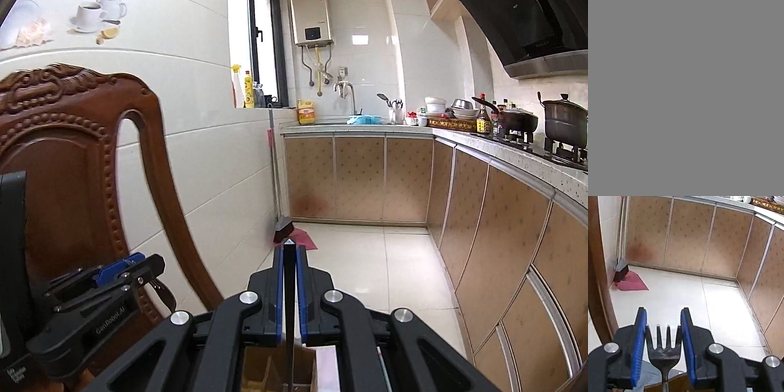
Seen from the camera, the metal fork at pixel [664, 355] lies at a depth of 11 centimetres.
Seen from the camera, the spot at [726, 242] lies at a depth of 174 centimetres.
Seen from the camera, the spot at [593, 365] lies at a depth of 7 centimetres.
